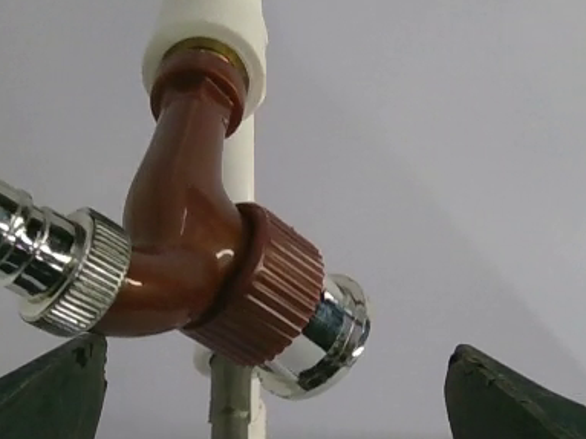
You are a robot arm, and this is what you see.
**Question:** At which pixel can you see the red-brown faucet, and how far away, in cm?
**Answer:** x=190, y=263, 13.7 centimetres

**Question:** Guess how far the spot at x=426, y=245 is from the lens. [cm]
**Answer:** 65.0

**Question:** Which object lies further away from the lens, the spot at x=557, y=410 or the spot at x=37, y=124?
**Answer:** spot at x=37, y=124

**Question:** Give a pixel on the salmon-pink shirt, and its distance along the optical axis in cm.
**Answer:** No salmon-pink shirt in view

